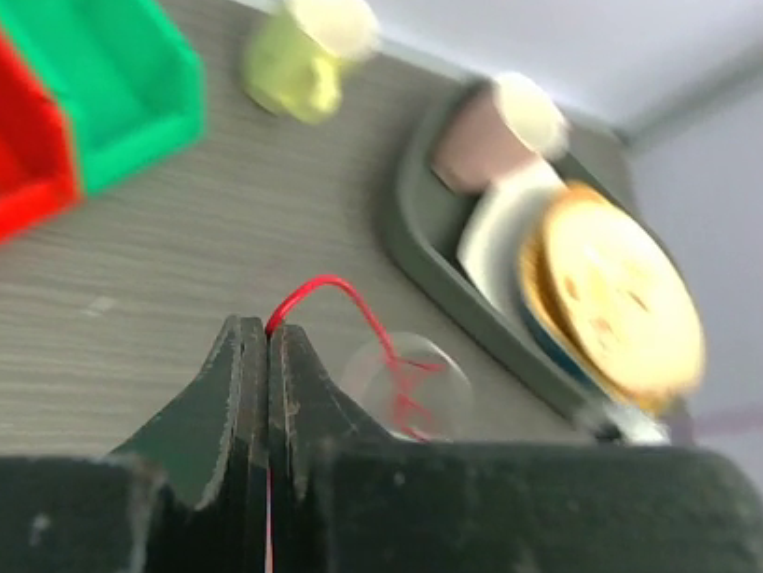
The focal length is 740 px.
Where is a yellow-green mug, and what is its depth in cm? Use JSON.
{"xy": [321, 30], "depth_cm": 63.5}
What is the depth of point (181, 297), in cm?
55.9
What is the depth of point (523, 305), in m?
0.663
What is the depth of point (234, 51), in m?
0.682
